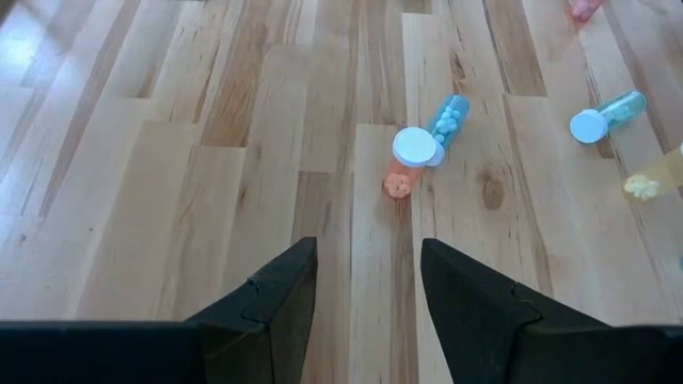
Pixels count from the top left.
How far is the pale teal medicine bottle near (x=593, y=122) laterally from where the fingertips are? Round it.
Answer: 19 cm to the right.
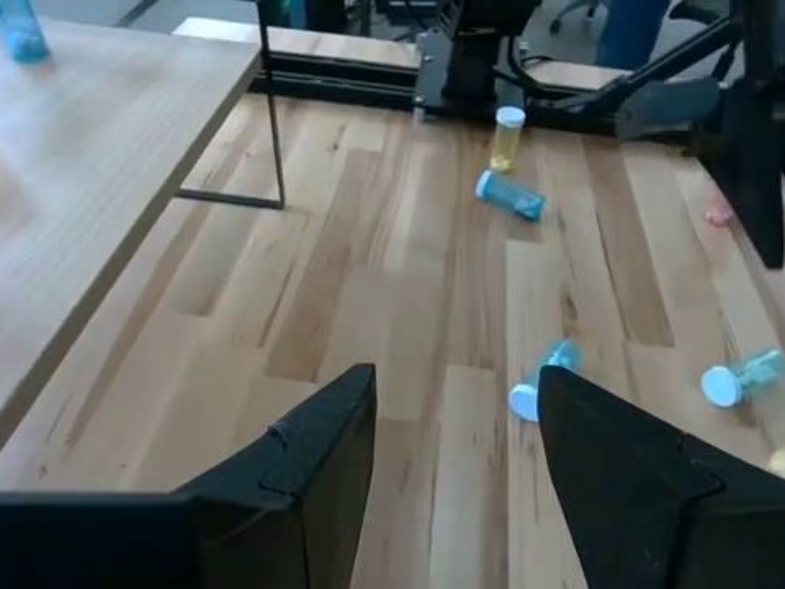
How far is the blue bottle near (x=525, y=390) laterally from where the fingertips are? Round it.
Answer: 6 cm to the right.
